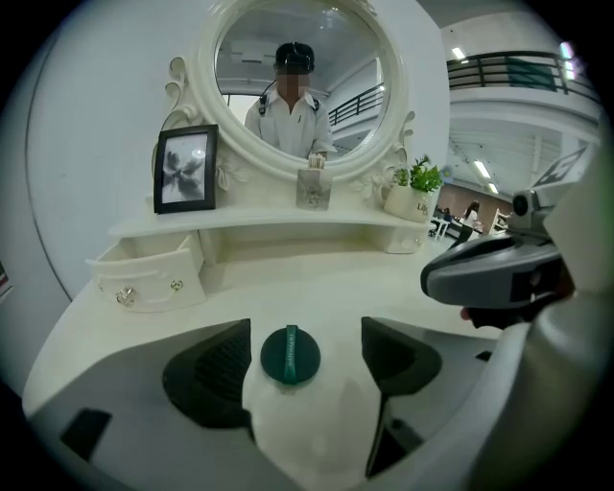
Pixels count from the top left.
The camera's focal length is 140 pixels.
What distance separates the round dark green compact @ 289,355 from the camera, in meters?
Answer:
0.105 m
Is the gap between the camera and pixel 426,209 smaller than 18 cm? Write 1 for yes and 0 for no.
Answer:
0
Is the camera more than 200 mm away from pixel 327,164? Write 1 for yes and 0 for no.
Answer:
1
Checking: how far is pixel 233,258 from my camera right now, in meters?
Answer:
0.268 m
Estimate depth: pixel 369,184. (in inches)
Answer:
14.7 in
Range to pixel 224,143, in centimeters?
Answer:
22.7 cm
